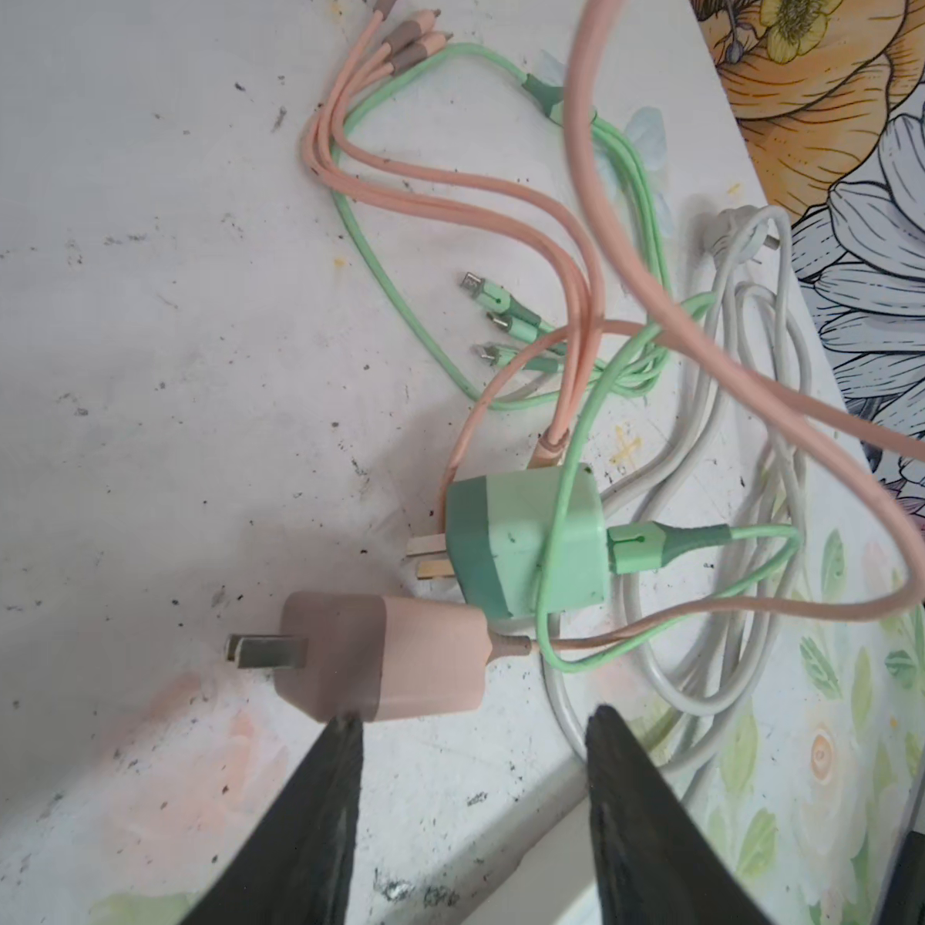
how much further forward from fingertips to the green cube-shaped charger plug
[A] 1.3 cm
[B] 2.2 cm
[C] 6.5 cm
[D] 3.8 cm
[C]
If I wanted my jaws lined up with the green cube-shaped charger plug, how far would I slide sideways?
Right 0.5 cm
